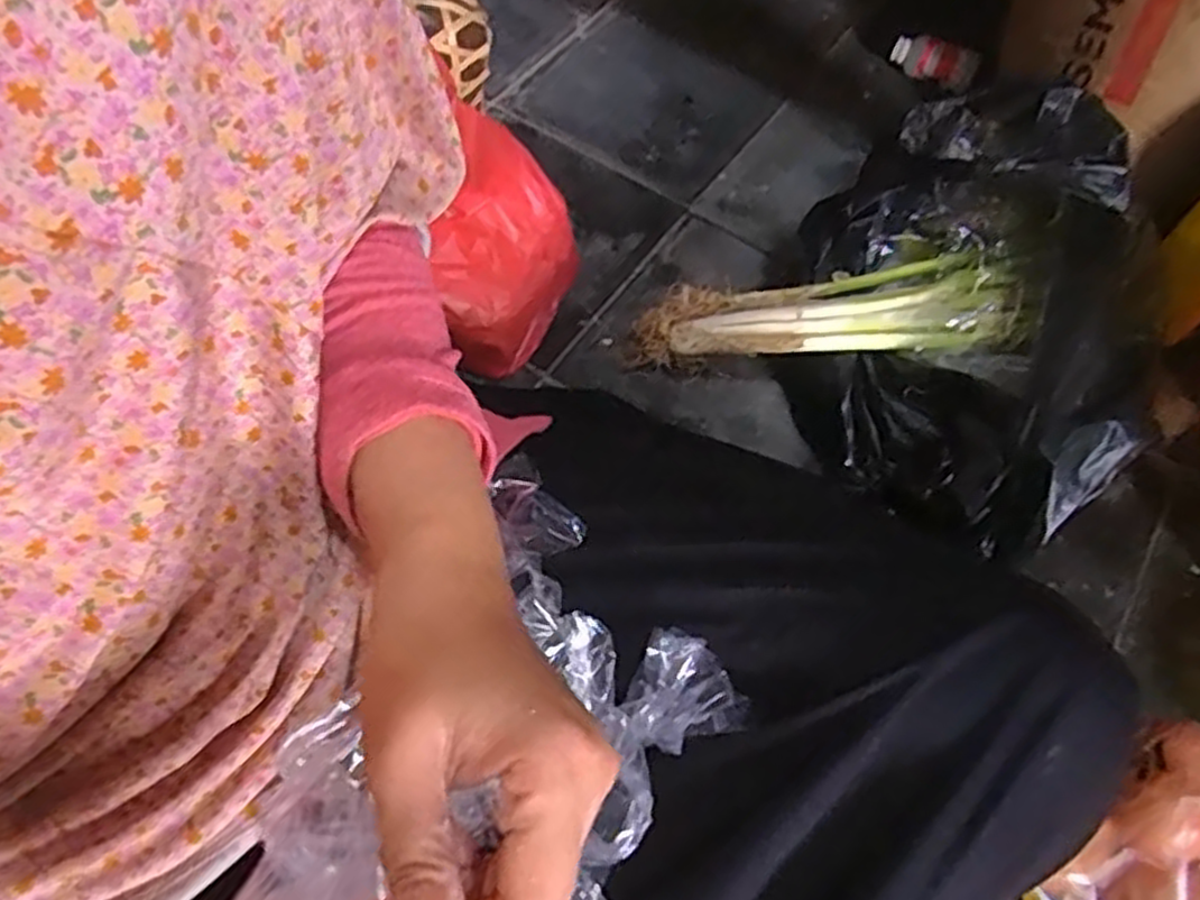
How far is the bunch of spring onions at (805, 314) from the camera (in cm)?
54.6
